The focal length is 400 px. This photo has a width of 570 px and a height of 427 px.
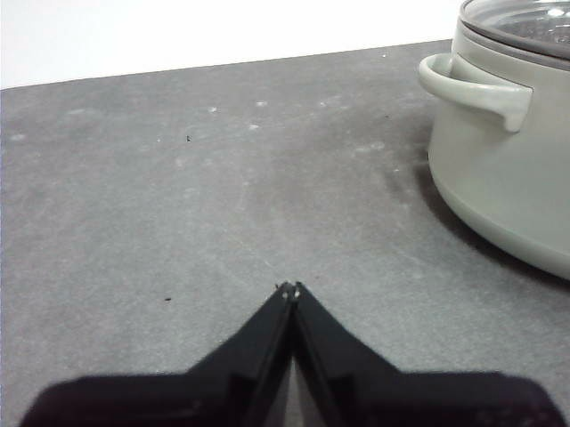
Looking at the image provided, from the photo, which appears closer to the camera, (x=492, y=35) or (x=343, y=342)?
(x=343, y=342)

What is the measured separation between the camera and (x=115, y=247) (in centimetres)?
31.2

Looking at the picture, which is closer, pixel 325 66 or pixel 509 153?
pixel 509 153

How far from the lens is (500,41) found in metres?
0.222

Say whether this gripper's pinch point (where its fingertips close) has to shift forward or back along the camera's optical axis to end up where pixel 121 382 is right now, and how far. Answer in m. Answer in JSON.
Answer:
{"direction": "back", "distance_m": 0.077}

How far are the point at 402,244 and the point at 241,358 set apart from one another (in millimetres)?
233

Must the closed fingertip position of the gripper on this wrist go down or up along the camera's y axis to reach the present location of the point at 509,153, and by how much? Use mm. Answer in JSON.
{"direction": "up", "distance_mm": 61}

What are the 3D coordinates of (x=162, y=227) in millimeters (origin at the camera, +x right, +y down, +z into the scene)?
(-106, 11, 331)

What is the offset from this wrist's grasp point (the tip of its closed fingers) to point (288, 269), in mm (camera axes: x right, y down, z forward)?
(-2, 12, 150)

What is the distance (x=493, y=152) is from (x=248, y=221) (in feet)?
0.604

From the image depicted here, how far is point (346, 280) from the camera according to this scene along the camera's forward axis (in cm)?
27.2

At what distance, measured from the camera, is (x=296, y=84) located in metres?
0.595

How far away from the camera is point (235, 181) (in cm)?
38.4

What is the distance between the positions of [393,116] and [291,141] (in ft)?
0.430

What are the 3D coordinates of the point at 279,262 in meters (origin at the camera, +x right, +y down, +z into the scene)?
(-0.009, 0.035, 0.290)

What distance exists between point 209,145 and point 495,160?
0.300m

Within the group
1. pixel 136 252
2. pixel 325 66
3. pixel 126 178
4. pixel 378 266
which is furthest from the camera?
pixel 325 66

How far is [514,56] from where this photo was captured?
0.699ft

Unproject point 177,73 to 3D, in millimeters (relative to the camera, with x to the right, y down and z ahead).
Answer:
(-188, -232, 668)

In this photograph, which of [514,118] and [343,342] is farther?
[514,118]

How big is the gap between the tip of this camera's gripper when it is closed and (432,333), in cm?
13.8

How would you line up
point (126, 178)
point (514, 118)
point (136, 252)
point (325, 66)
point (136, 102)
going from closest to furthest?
point (514, 118), point (136, 252), point (126, 178), point (136, 102), point (325, 66)

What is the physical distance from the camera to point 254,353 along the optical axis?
86 mm

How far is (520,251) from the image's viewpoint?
0.249m

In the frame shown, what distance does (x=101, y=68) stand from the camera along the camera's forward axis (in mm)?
671

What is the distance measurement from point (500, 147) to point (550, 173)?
3.0 cm

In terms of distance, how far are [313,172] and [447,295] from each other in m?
0.179
